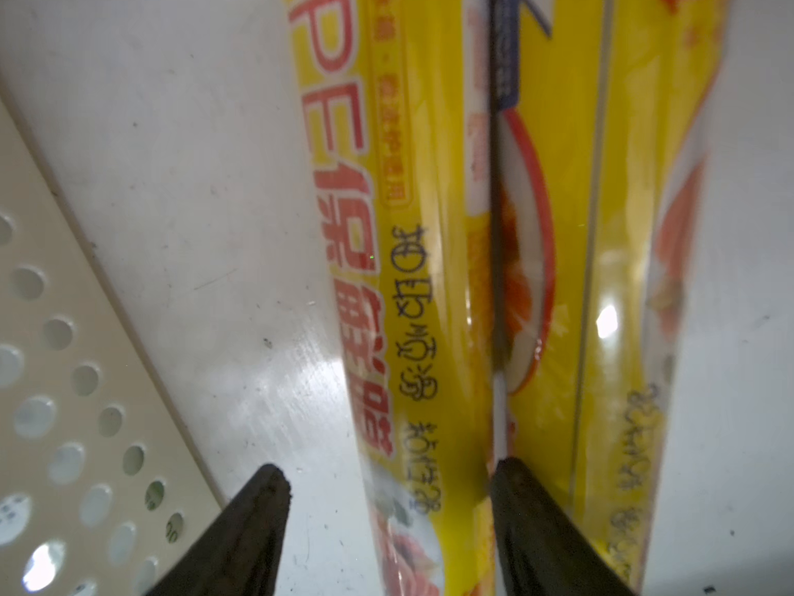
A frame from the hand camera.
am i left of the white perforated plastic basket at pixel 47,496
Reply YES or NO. NO
